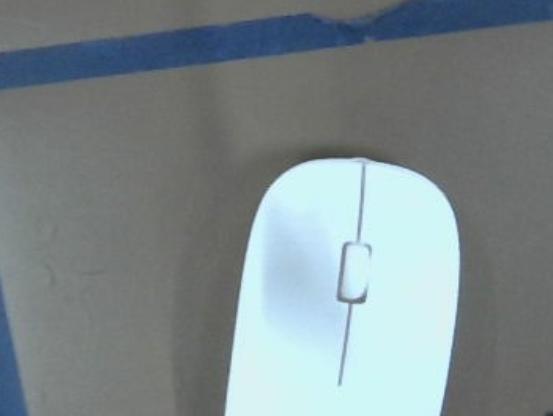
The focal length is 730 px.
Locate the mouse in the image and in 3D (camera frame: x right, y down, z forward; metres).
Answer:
(341, 341), at (0.017, 0.035, 0.198)

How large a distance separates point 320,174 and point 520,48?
63mm

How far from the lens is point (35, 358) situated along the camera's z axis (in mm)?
219

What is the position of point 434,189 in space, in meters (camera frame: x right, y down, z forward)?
(0.041, -0.005, 0.192)

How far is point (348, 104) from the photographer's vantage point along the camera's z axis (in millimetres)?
197

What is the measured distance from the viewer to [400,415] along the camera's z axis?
0.207 meters

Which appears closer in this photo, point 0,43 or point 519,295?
point 0,43

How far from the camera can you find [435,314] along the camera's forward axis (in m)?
0.197

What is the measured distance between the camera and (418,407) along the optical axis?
206 mm

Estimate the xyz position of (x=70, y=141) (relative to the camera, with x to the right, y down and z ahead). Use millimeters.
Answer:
(-57, -18, 199)

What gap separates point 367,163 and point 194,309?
0.067m

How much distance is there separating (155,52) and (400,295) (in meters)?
0.091

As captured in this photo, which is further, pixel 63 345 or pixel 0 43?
pixel 63 345

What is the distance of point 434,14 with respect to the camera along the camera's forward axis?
19.0 cm

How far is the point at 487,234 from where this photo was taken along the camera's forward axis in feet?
0.681

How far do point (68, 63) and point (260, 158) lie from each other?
0.057m

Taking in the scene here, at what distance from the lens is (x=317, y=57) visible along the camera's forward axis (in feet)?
0.632
